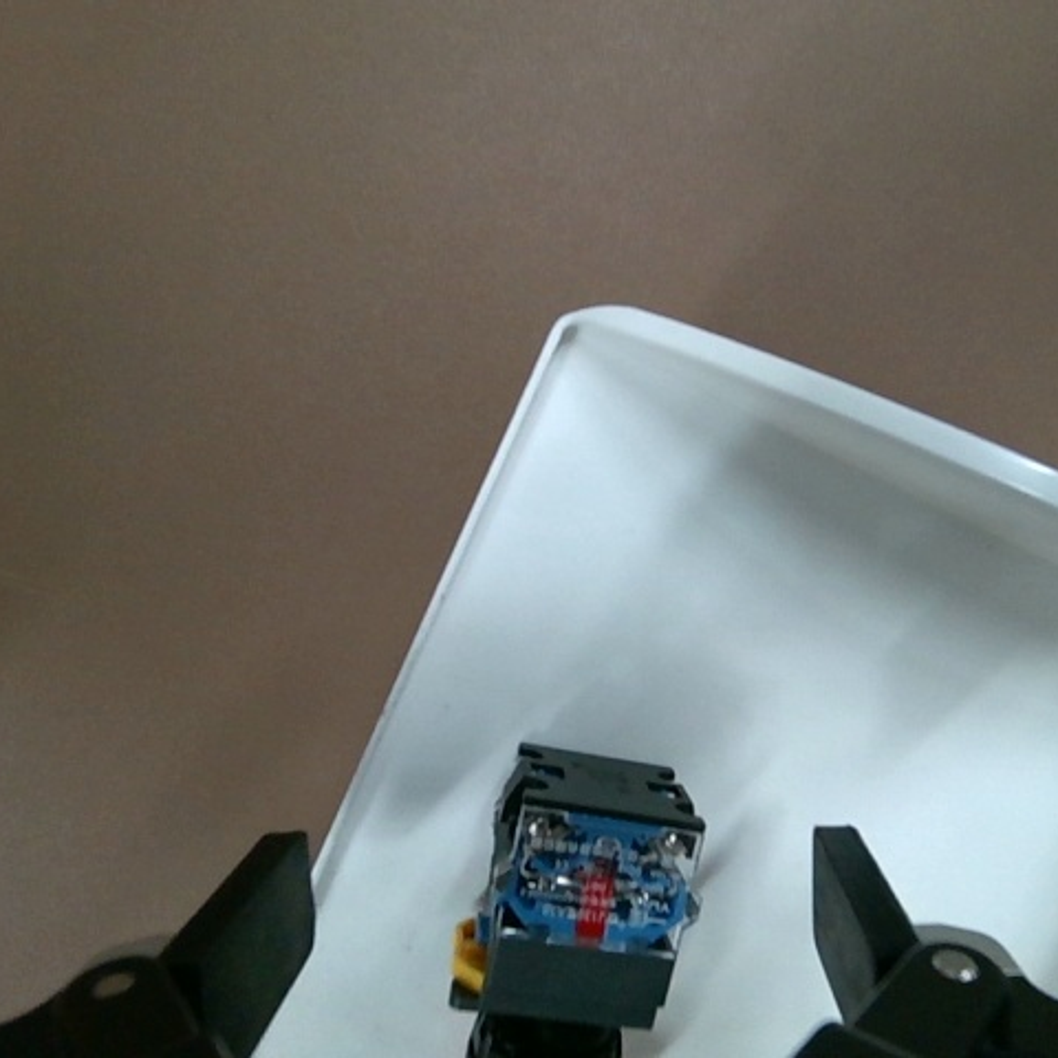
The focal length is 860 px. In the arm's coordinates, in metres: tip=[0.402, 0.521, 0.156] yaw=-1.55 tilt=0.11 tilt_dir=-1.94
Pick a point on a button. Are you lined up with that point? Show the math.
Button: pixel (596, 880)
Where the gripper would land: (561, 842)
Error right in the picture ≈ 0.005 m
Error up in the picture ≈ 0.004 m
Picture right, in the arm's axes = (cos(yaw), sin(yaw)) = (cos(-1.55), sin(-1.55)) = (0.021, -1.000)
Picture up, in the arm's axes = (-sin(yaw), cos(yaw)) = (1.000, 0.021)
Move = error right × picture right + error up × picture up = 0.005 × (0.021, -1.000) + 0.004 × (1.000, 0.021) = (0.004, -0.005) m
New position = tip + move = (0.402, 0.521) + (0.004, -0.005) = (0.406, 0.516) m
Distance to move = √(0.004² + (-0.005)²) = 0.006 m
Lined up (within 0.02 m)? 0.006 < 0.02, so yes
